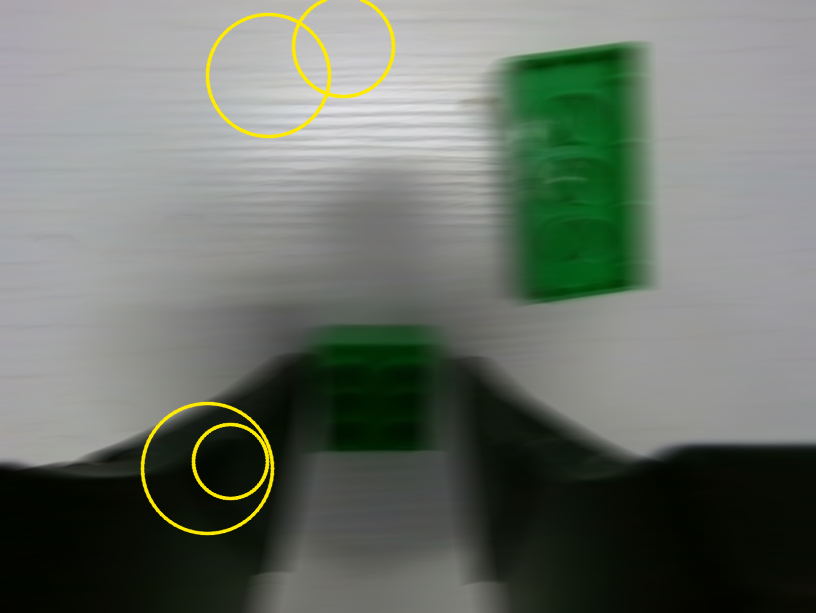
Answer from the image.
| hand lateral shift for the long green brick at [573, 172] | 53 mm right |
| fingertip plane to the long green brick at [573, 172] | 34 mm |
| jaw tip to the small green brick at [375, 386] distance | 17 mm |
